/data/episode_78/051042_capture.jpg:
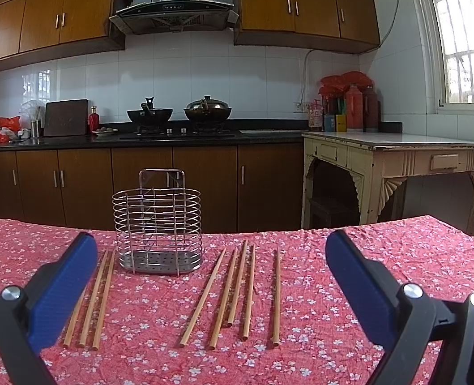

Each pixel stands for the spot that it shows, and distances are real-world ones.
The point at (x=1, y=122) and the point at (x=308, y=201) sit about 2.41m from each other.
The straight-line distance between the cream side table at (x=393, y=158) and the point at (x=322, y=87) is 1.32m.
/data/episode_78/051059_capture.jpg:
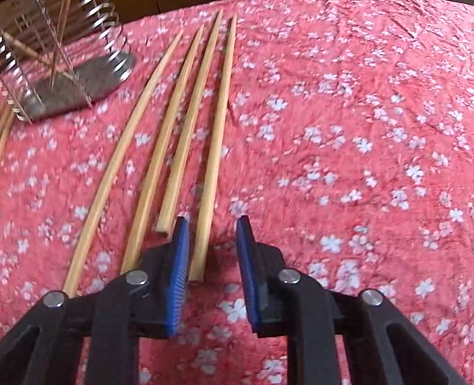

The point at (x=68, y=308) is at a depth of 0.06m.
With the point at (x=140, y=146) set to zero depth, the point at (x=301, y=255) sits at -0.05m.
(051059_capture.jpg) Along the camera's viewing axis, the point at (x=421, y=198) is 0.12m out.
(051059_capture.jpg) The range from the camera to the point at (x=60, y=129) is 0.19m.
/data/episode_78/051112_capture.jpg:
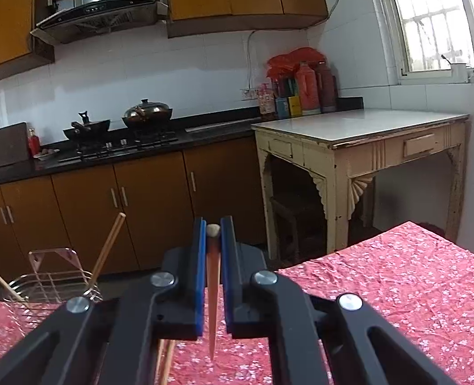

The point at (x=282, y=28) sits 1.80m from the camera.
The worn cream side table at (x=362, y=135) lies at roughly 0.69m from the camera.
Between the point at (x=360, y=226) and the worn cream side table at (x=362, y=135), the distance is 1.16m.
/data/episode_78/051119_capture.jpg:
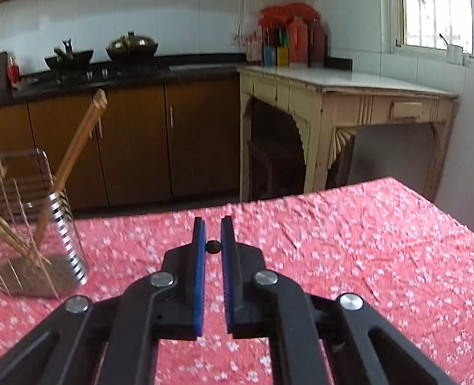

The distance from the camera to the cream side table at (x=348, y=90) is 0.66m.
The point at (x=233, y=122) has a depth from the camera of 1.43m.
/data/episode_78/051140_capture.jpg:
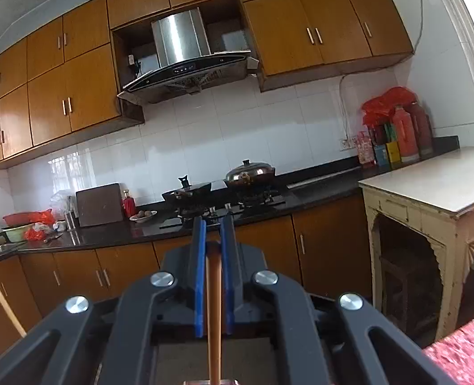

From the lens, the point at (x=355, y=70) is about 1.65m away.
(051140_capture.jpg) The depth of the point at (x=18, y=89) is 1.48m.
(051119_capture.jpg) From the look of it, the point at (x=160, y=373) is 0.20m from the camera.
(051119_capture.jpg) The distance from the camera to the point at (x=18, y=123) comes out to 1.04m.
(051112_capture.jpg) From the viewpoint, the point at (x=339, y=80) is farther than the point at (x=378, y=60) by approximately 0.41m.
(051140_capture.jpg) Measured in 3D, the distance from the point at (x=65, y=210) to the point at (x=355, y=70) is 2.42m.
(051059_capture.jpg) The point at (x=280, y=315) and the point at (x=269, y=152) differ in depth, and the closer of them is the point at (x=280, y=315).
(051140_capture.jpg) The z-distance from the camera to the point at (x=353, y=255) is 1.36m.
